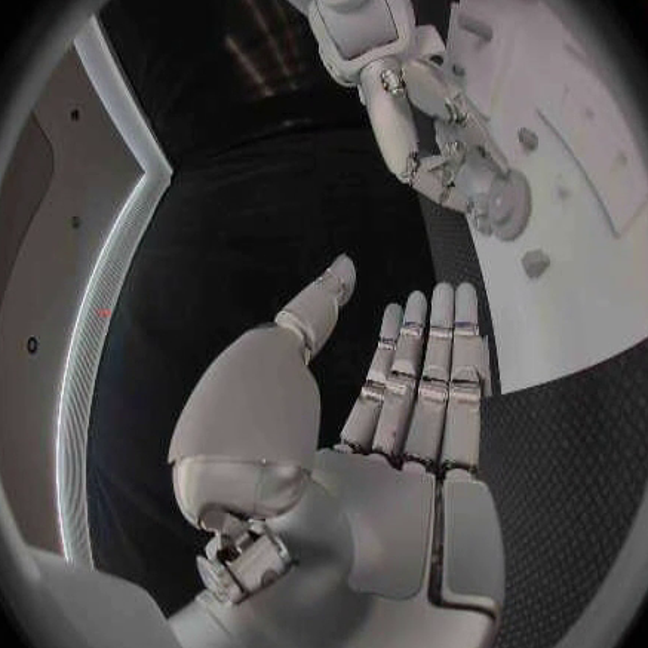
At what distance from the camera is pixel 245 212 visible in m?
0.98

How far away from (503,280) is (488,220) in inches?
2.19

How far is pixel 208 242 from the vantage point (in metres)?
0.94

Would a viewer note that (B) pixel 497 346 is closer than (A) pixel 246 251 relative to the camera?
Yes

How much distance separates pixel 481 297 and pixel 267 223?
3.045 feet

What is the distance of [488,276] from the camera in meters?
0.19

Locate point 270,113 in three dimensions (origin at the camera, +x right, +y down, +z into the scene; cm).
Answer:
(-36.4, -114.1, 106.2)

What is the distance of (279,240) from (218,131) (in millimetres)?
1068

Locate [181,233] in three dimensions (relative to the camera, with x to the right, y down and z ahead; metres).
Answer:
(-0.873, -0.452, 1.018)

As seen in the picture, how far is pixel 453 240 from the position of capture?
0.31m

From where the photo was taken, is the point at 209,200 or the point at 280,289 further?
the point at 209,200

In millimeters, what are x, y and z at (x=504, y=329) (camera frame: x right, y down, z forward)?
(193, 3, 164)

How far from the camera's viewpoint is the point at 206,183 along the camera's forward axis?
3.899 feet

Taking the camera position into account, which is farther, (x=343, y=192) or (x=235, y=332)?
(x=343, y=192)

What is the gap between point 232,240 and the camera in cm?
91.6

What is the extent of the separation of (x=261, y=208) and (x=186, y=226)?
533mm

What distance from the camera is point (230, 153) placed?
1.29 metres

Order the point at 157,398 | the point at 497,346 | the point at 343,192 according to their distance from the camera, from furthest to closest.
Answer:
1. the point at 343,192
2. the point at 157,398
3. the point at 497,346

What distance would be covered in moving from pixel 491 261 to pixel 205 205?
141.9 cm

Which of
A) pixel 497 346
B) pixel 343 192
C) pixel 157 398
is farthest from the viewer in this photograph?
pixel 343 192

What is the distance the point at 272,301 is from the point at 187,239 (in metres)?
0.71

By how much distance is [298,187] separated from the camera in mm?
994

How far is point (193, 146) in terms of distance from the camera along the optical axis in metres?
1.18
